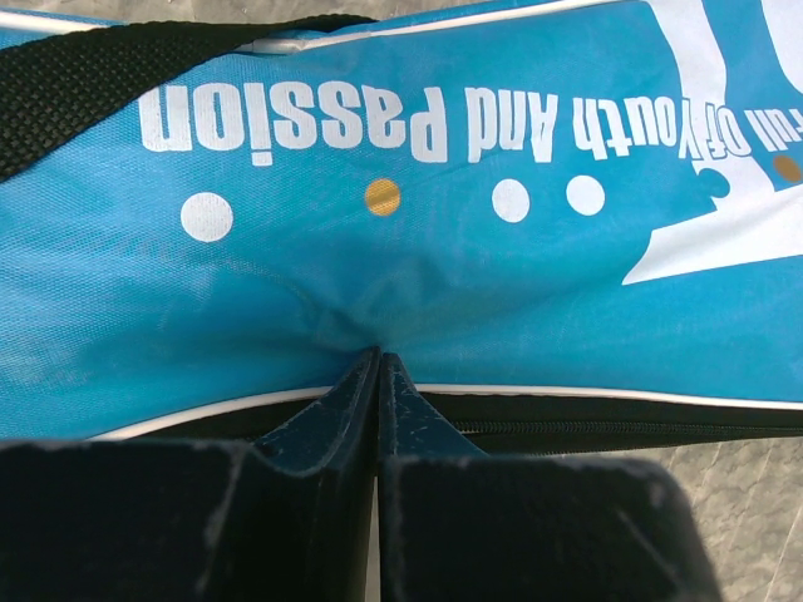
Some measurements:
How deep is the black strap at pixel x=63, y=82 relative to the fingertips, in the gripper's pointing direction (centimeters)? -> Around 2.8 centimeters forward.
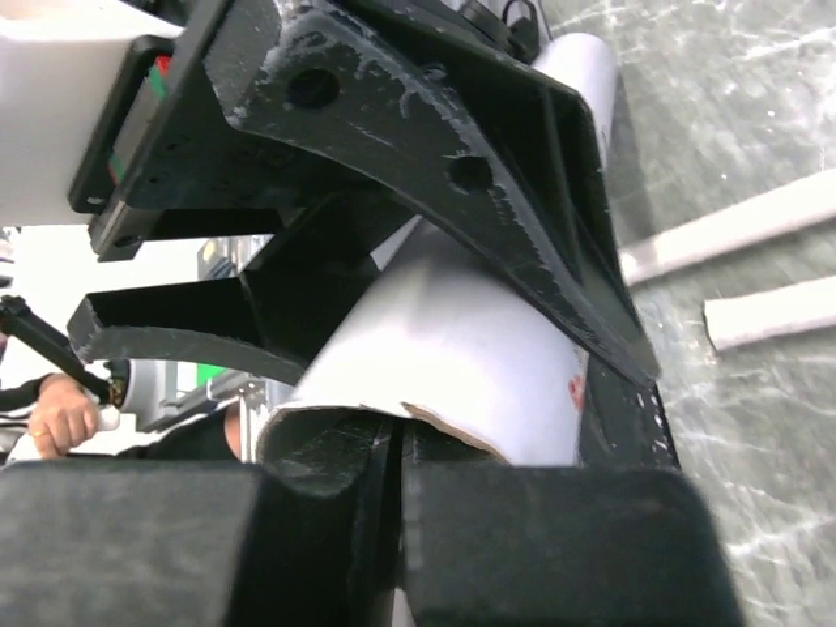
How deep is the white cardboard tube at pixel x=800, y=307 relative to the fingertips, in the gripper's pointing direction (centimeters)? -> Around 9.7 centimeters forward.
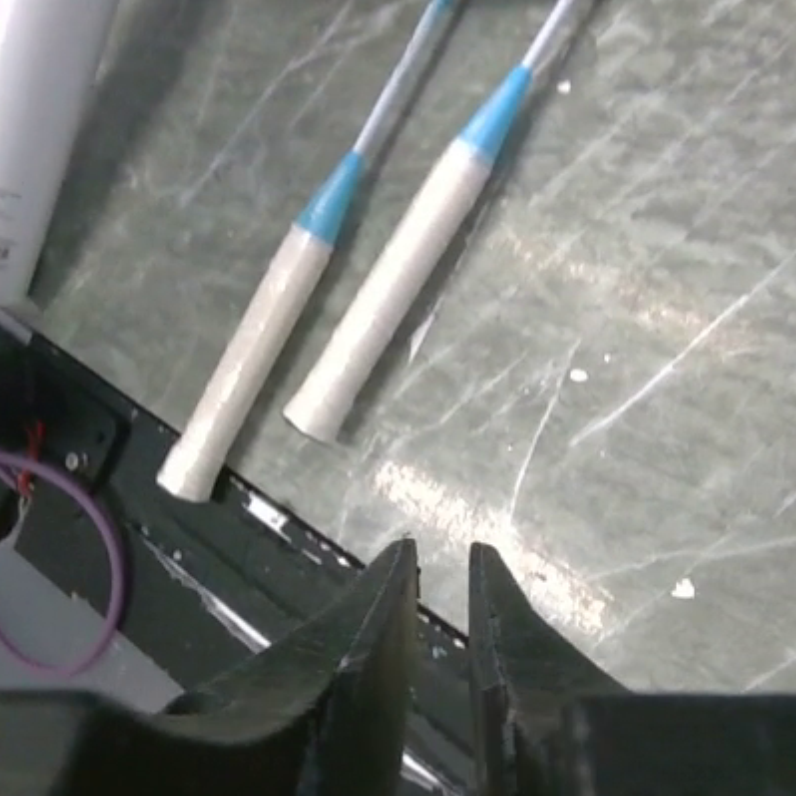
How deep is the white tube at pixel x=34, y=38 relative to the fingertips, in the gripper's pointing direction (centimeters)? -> Around 36.9 centimeters forward.
